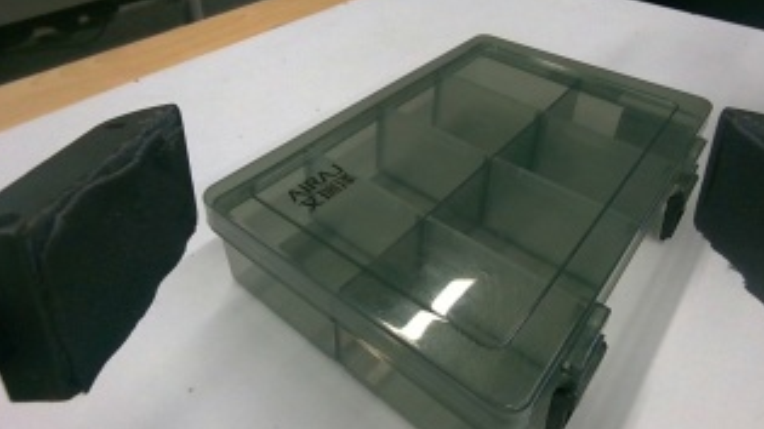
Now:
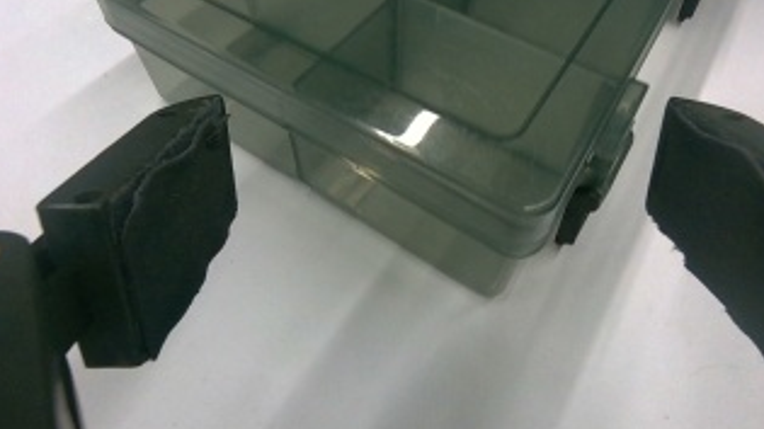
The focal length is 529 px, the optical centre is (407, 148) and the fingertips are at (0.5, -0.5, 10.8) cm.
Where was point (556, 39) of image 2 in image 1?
[543, 266]
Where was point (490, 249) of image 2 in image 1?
out of view
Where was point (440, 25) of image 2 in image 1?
[454, 247]
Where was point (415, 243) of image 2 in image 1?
[426, 426]
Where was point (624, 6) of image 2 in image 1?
[597, 241]
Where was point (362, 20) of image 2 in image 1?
[395, 240]
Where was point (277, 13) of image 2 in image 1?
[334, 229]
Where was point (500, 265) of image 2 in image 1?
out of view
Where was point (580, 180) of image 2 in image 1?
[557, 384]
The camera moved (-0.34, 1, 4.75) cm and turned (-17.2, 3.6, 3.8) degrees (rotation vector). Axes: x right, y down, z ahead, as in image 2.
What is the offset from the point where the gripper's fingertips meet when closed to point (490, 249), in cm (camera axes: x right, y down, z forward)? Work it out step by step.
In image 1: out of view, so can't triangulate
Depth ≈ 11.0 cm
Right of the camera = (x − centre x) × depth / focal length = (490 − 407) × 11.0 / 529 = 1.7 cm
Down from the camera = (y − centre y) × depth / focal length = (249 − 148) × 11.0 / 529 = 2.1 cm
From the fingertips = (right, down, depth) − fingertips = (1.7, 2.1, 11.0) − (0.5, -0.5, 10.8) = (1.2, 2.6, 0.2) cm
Between the fingers? no
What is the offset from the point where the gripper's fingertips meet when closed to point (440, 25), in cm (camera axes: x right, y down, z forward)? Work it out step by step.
In image 1: (454, 247)
Lens distortion: small
With the camera's turn undone = (454, 247) rotated by (17.2, -3.6, -3.8) degrees = (421, 85)
Parallax in y = 85 − 25 = 60 px
Pixels from centre = 85 − 148 = -63 px
Depth = (focal length × move down − pixels from centre × move ahead) / parallax = (529 × 1 − (-63) × 4.75) / 60 = (529 − (-299.25)) / 60 = 828.25 / 60 = 13.8 cm
Right of the camera = (x − centre x) × depth / focal length = (440 − 407) × 13.8 / 529 = 0.9 cm
Down from the camera = (y − centre y) × depth / focal length = (25 − 148) × 13.8 / 529 = -3.2 cm
From the fingertips = (right, down, depth) − fingertips = (0.9, -3.2, 13.8) − (0.5, -0.5, 10.8) = (0.4, -2.7, 3.0) cm
Between the fingers? no
